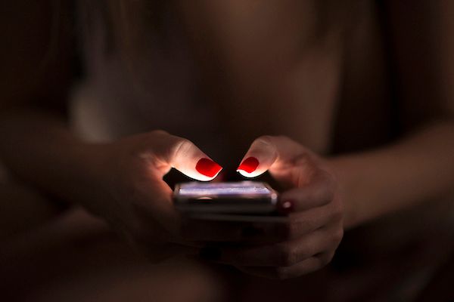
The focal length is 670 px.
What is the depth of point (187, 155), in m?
0.50
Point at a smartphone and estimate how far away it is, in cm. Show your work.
Position in the image: (225, 198)
Opposite edges: (173, 197), (277, 199)
Size in pixels = √((277 - 173)² + (199 - 197)²) = 104 px
Real size ≈ 6.9 cm
Depth = focal length × real size / size in pixels = 670 × 6.9 / 104 = 44.5 cm
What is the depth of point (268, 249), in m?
0.50
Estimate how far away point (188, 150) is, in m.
0.51
